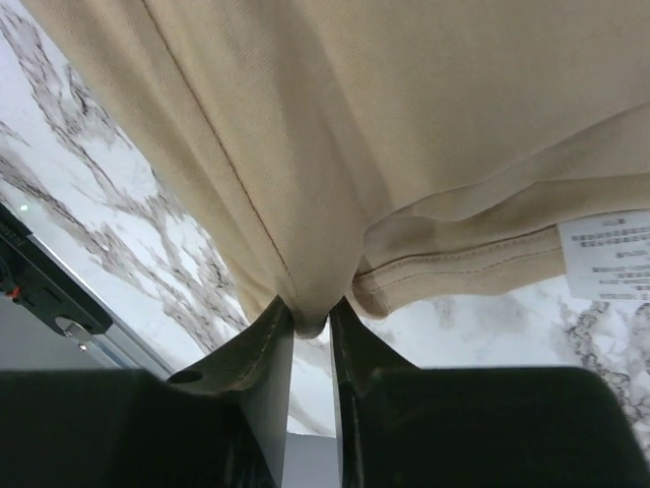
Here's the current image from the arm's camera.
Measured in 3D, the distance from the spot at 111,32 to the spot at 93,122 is 2.6 inches.
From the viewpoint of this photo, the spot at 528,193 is 5.2 inches away.
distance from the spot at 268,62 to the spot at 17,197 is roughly 7.9 inches
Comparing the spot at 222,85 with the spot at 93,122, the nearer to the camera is the spot at 222,85.
